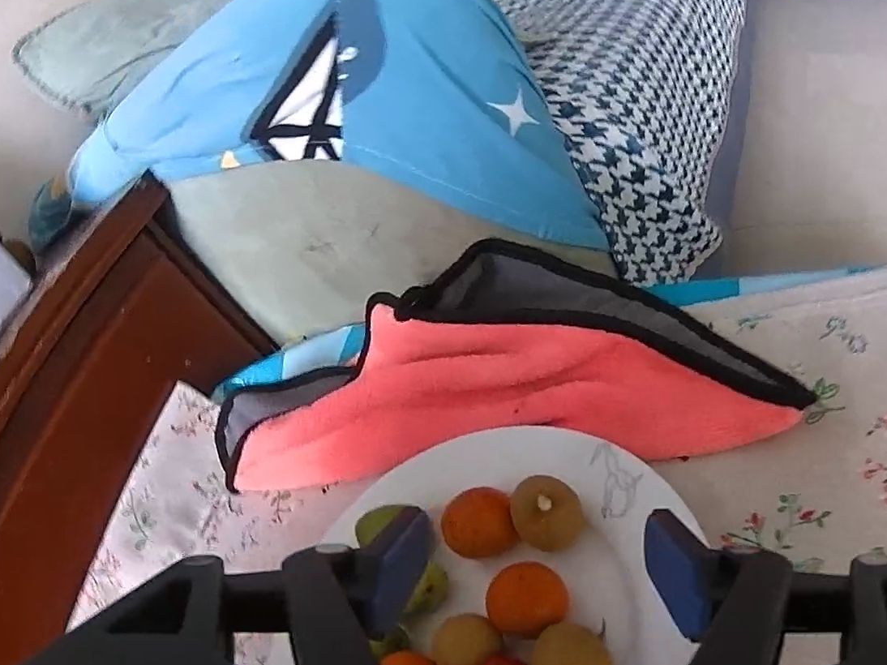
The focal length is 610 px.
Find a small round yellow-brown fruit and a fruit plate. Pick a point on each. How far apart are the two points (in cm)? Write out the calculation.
Small round yellow-brown fruit: pixel (548, 520), depth: about 22.2 cm
Fruit plate: pixel (611, 593), depth: about 21.2 cm
Difference across the image: about 3.5 cm
Depth difference = 22.2 - 21.2 = 1.0 cm
Distance = sqrt(difference across the image^2 + depth difference^2) = sqrt(3.5^2 + 1.0^2) = 3.6 cm
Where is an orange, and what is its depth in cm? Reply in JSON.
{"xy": [525, 600], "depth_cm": 20.3}
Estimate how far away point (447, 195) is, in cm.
31.1
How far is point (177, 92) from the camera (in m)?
0.300
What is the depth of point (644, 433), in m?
0.250
